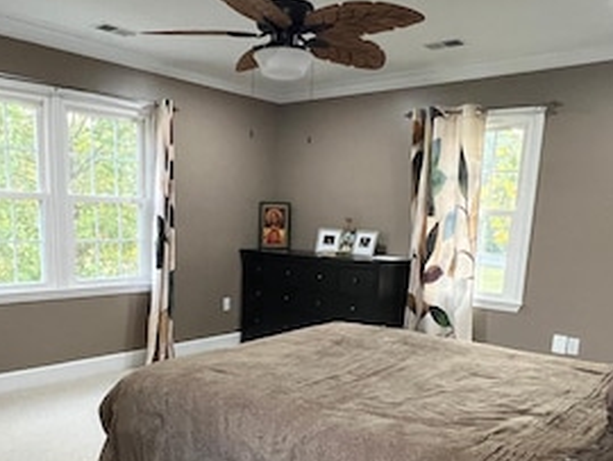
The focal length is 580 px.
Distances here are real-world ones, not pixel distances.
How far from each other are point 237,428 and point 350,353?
0.94m

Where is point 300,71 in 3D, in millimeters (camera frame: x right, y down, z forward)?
(-42, -659, 2748)

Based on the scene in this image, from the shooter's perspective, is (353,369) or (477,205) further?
(477,205)

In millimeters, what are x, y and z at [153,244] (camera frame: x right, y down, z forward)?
(-1248, 148, 4634)

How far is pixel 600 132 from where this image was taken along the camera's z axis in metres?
4.20

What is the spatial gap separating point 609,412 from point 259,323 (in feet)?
12.5

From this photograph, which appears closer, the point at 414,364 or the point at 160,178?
the point at 414,364

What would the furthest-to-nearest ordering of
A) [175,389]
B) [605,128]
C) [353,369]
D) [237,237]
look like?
[237,237] > [605,128] > [353,369] > [175,389]

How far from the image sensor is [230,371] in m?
2.10

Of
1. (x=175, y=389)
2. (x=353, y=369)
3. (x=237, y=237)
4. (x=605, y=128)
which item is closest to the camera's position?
(x=175, y=389)

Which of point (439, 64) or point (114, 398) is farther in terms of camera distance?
point (439, 64)

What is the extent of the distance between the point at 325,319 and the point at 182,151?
1.83m

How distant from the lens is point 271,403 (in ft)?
5.90

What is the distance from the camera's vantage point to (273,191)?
5831 mm

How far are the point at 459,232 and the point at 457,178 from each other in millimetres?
406

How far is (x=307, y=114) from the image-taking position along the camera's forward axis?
567 cm

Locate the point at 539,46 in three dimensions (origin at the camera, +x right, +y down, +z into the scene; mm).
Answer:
(1487, -1123, 4220)

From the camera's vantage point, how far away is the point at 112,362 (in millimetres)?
4456

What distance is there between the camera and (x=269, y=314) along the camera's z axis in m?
5.21

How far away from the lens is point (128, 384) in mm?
2085

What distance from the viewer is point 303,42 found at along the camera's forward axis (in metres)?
2.83

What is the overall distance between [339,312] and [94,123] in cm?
238

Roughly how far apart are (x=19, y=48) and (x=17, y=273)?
1.46 metres
